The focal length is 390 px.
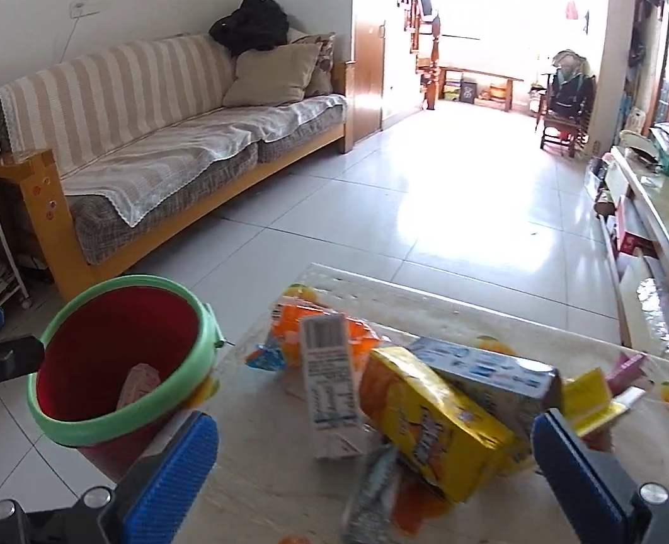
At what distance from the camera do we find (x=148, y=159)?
123.2cm

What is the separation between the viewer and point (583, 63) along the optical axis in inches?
94.18

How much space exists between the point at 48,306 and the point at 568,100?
3457mm

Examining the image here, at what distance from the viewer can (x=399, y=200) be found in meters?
1.792

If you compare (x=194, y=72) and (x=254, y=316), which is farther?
(x=194, y=72)

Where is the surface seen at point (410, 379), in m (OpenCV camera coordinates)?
(0.056, 0.079, 0.277)

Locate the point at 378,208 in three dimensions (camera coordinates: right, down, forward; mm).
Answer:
(191, -282, 1708)

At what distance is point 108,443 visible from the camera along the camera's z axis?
11.03 inches

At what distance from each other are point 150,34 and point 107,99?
622 millimetres

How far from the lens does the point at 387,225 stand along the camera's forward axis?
1.583m

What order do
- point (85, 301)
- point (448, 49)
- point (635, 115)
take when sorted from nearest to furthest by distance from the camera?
1. point (85, 301)
2. point (635, 115)
3. point (448, 49)

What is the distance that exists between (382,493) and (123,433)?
0.225m

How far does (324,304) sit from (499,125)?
3578 millimetres

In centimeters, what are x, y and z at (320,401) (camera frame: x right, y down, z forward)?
(-1.1, 9.4, 27.3)

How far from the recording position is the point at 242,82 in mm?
1959

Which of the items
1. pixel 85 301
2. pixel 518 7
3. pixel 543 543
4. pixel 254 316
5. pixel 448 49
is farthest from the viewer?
pixel 448 49

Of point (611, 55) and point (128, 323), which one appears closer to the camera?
point (128, 323)

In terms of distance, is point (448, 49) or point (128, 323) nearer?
point (128, 323)

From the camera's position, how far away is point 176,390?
32.2 cm

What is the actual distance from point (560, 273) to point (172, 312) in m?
1.340

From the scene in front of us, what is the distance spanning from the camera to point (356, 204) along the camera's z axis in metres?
1.749

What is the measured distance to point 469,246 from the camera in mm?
1446

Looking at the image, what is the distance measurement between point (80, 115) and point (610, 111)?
3345 millimetres
